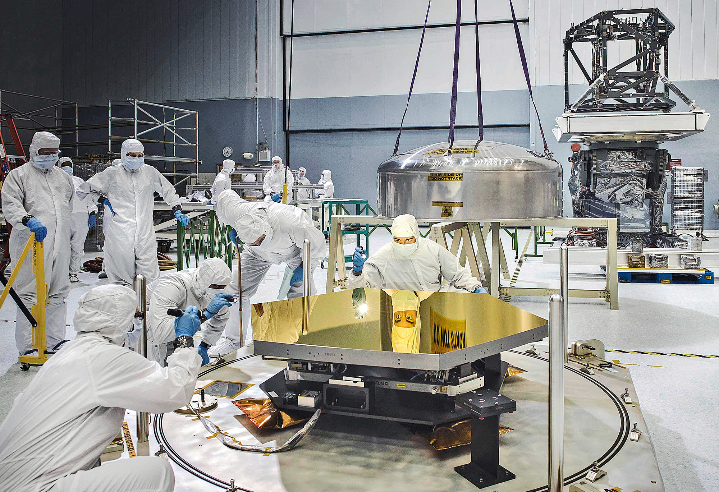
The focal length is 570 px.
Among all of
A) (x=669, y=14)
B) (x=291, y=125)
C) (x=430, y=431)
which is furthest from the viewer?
(x=291, y=125)

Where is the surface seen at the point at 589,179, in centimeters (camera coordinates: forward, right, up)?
(735, 297, 86)

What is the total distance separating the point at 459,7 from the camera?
7.68ft

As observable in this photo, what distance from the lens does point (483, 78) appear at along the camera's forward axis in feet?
46.8

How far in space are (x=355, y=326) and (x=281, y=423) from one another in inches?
20.8

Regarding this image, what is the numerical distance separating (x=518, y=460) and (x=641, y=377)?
2.04 meters

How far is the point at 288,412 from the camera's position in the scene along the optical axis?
8.23 ft

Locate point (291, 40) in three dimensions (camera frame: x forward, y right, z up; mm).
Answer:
(2785, -332, 1006)

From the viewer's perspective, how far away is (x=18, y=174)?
4.31 meters

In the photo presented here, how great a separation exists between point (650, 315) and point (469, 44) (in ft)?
34.5

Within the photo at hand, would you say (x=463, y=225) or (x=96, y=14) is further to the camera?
(x=96, y=14)

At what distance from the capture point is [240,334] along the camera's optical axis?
13.1 feet

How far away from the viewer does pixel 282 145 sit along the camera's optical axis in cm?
1575

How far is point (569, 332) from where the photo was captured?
15.9ft

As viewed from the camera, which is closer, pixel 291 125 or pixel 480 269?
pixel 480 269

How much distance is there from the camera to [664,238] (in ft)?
24.1

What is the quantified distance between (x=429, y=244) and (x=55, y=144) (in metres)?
2.96

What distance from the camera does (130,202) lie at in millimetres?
5070

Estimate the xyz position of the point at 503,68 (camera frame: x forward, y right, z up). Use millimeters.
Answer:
(14109, 3575, 4418)

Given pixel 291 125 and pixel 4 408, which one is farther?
pixel 291 125

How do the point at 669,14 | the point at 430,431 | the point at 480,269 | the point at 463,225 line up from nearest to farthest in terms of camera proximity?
the point at 430,431, the point at 463,225, the point at 480,269, the point at 669,14

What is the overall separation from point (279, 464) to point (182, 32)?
15685 mm

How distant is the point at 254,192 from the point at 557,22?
8010mm
